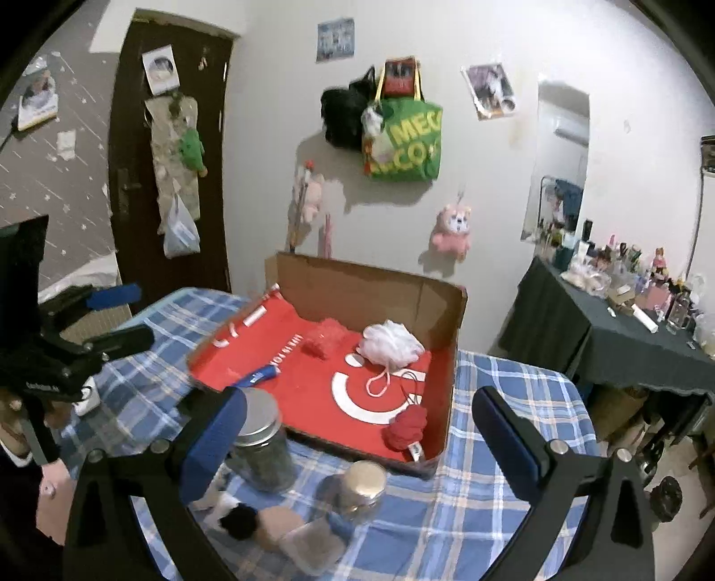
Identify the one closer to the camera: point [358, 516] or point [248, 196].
point [358, 516]
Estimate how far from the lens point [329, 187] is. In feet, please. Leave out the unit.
4.3
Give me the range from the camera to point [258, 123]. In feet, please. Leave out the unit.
4.0
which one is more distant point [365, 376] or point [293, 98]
point [293, 98]
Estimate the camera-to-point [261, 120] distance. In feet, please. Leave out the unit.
4.0
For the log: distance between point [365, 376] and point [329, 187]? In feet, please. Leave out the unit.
3.8
